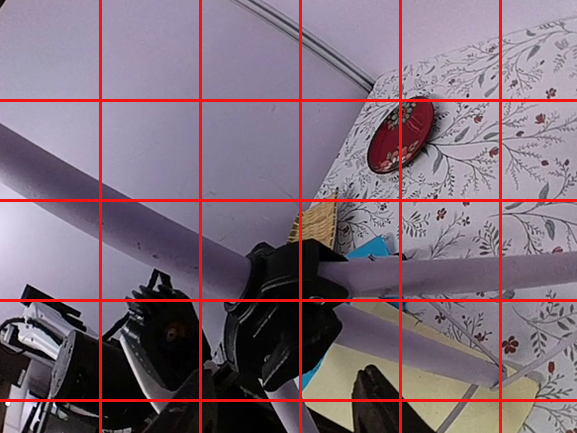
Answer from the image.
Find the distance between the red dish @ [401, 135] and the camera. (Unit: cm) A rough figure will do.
Approximately 56 centimetres
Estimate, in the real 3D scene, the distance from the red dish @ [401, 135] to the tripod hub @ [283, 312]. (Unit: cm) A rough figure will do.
Approximately 52 centimetres
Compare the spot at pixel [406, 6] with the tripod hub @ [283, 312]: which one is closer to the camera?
The tripod hub @ [283, 312]
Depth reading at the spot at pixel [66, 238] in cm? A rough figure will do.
Approximately 67 centimetres
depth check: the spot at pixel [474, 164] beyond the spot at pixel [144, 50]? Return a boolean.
False
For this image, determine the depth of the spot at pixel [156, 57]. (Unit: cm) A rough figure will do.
Approximately 67 centimetres
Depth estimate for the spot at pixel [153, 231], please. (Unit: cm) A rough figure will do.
Approximately 11 centimetres
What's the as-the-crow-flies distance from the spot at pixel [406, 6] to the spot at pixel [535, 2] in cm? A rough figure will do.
Approximately 23 centimetres
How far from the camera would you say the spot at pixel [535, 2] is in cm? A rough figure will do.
Approximately 31 centimetres
